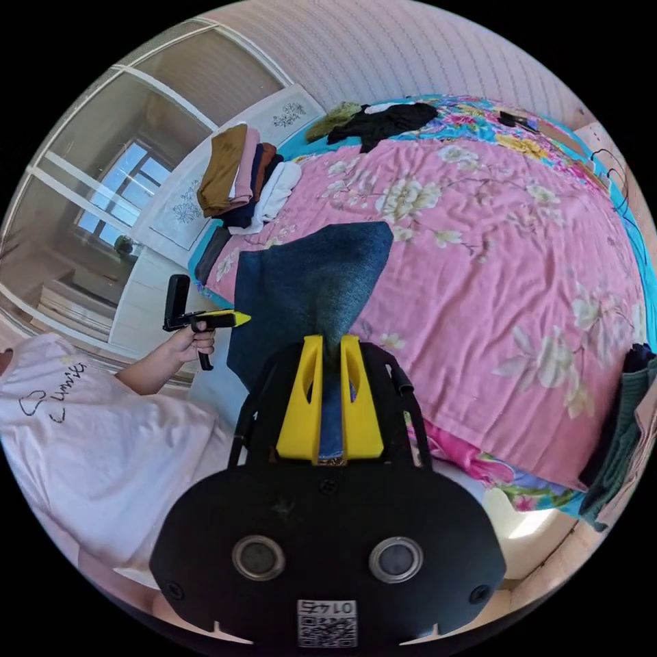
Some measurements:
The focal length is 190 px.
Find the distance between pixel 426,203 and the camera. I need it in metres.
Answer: Roughly 0.356 meters from the viewpoint.
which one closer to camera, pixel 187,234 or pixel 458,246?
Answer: The nearer one is pixel 458,246.
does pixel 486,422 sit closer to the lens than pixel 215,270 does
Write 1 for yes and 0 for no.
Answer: 1
